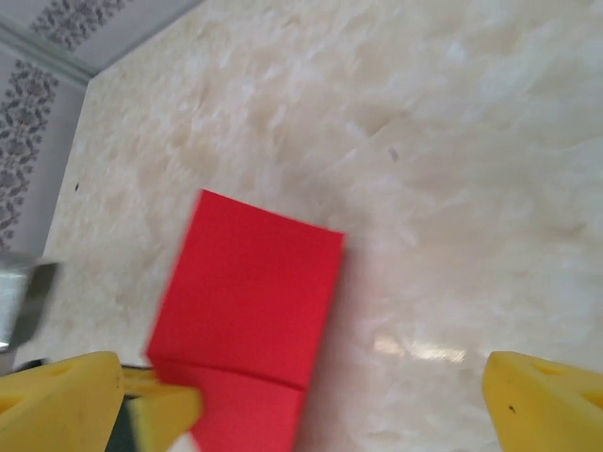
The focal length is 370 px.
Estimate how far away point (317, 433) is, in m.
0.24
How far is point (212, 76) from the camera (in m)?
0.42
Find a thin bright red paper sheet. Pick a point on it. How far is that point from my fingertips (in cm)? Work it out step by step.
Where the fingertips would meet: pixel (304, 369), depth ≈ 9.3 cm
Thin bright red paper sheet: pixel (243, 311), depth ≈ 20.9 cm
Forward = object depth - fingertip depth = 20.9 - 9.3 = 11.6 cm
Right of the fingertips ≈ -3.4 cm
Down from the fingertips ≈ 1.1 cm
Distance = √(forward² + right² + down²) = √(11.6² + (-3.4)² + 1.1²) = 12.1 cm
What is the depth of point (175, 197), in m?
0.41
